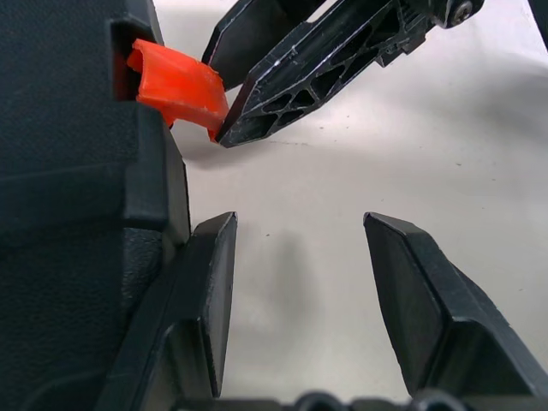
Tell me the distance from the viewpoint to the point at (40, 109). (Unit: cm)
Approximately 7.8 centimeters
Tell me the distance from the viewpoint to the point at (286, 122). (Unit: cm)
Approximately 14.0 centimeters
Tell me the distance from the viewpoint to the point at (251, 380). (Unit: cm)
Approximately 11.6 centimeters
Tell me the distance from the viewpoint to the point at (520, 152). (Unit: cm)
Approximately 18.2 centimeters
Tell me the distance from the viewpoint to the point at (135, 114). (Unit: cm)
Approximately 8.3 centimeters
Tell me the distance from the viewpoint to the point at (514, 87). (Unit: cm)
Approximately 20.7 centimeters
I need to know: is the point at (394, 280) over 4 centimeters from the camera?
Yes
